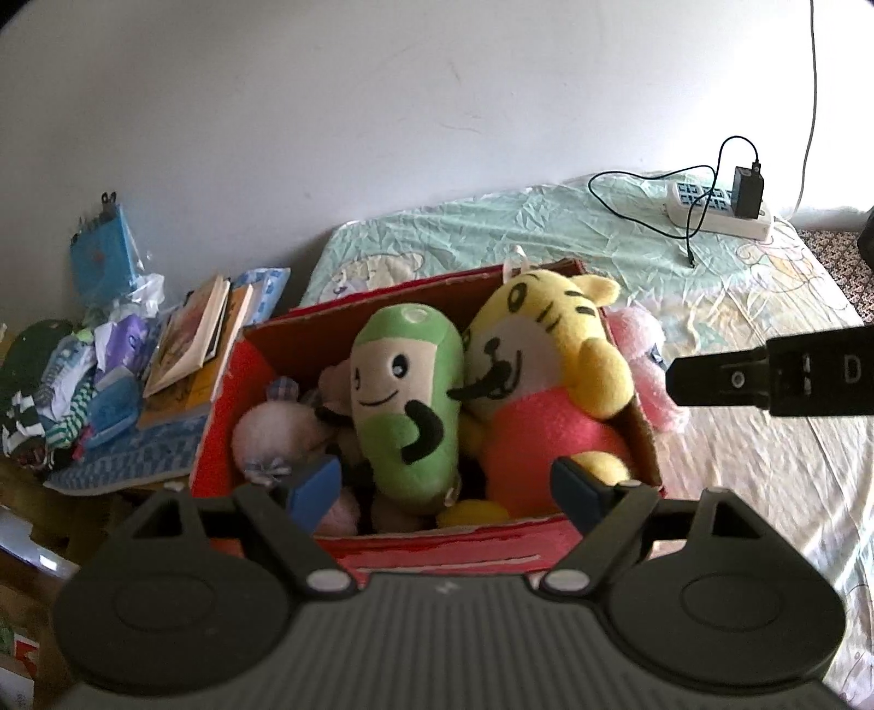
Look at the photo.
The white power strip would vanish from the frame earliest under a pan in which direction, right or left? left
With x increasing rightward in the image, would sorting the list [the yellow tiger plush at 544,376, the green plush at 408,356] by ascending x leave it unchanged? no
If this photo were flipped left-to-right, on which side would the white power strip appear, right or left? left
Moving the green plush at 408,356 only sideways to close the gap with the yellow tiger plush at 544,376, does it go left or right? right
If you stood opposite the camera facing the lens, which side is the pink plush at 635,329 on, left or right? left
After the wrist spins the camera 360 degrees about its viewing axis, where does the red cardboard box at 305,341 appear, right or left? left
